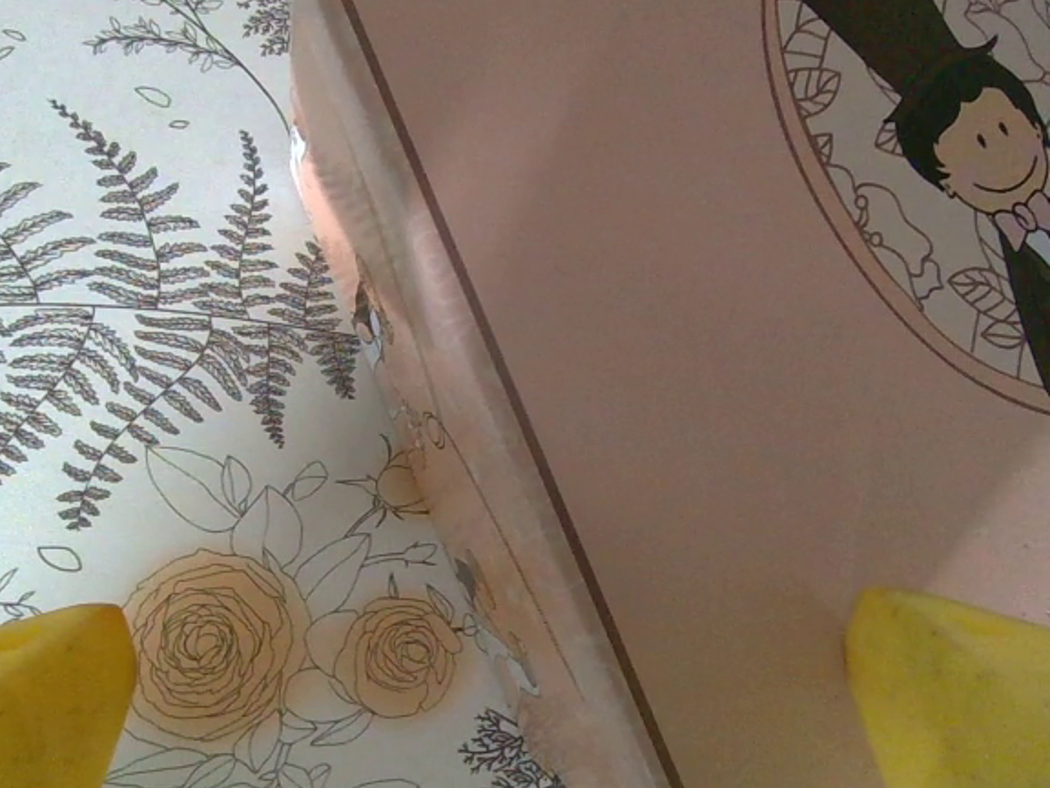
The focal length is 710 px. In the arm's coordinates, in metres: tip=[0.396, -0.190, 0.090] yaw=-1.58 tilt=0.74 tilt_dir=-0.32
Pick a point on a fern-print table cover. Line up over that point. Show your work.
Fern-print table cover: pixel (135, 418)
Spot straight below the gripper: (399, 601)
Gap right in the image ≈ -0.060 m
Gap up in the image ≈ 0.040 m
Image right, in the arm's axes = (cos(yaw), sin(yaw)) = (cos(-1.58), sin(-1.58)) = (-0.009, -1.000)
Image up, in the arm's axes = (-sin(yaw), cos(yaw)) = (1.000, -0.009)
Move = gap right · image right + gap up · image up = -0.060 · (-0.009, -1.000) + 0.040 · (1.000, -0.009) = (0.041, 0.060) m
Goal = tip + move = (0.396, -0.190) + (0.041, 0.060) = (0.437, -0.130) m
Length of the move = √(0.041² + 0.060²) = 0.073 m
Already lined up (within 0.02 m)? 0.073 ≥ 0.02, so no
